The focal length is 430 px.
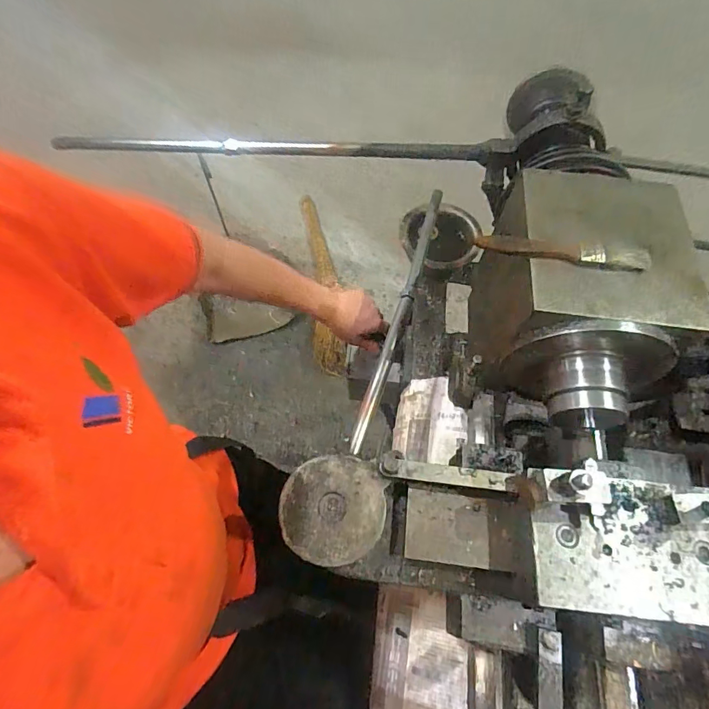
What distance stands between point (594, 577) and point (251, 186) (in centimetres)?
176.6

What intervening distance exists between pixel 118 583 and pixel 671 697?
60.3 cm

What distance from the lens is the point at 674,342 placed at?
37.8 centimetres

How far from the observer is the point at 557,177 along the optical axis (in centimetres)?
44.3

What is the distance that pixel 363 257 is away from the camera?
1677 millimetres

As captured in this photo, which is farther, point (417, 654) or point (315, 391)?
point (315, 391)

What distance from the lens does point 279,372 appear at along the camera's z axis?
4.783 ft

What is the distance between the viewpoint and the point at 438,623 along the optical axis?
0.495 metres

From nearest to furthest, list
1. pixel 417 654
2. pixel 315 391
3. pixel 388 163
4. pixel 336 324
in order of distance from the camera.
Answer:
pixel 417 654 → pixel 336 324 → pixel 315 391 → pixel 388 163

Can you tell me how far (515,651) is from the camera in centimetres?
39.2

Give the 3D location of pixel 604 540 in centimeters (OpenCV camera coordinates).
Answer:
(22.0, 16.4, 38.2)

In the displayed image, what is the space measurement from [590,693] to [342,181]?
1.788 meters

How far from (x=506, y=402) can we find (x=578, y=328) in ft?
0.611

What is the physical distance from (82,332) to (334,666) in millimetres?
531

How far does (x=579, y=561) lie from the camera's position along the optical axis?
1.233ft

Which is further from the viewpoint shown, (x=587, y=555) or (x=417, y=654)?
(x=417, y=654)

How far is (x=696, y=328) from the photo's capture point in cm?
36.5

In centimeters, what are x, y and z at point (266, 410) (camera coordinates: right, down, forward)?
(-28.8, 18.1, 140.4)

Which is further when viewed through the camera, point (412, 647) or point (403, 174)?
point (403, 174)

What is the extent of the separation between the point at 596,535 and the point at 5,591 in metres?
0.419

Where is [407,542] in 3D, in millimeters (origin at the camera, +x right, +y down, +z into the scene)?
(50, 179, 411)

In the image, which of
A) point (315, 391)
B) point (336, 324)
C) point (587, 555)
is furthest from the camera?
point (315, 391)

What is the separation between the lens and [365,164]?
1.734 metres
